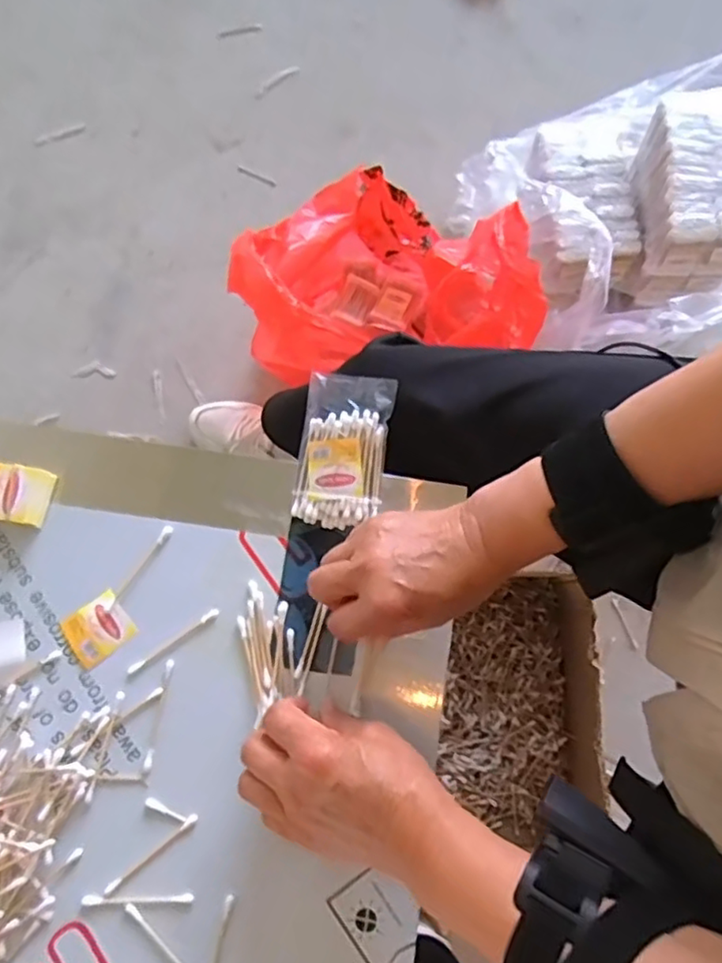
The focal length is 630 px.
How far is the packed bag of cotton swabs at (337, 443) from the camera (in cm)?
46.4
